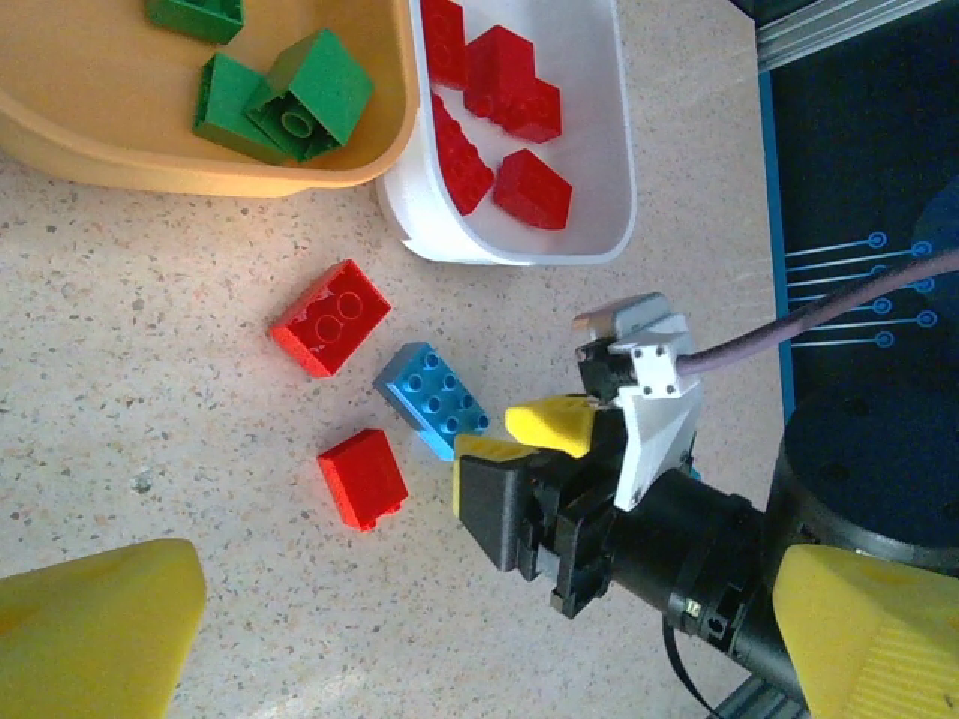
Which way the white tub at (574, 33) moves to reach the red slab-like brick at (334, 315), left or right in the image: left.
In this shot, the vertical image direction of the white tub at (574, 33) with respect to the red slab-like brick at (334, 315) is up.
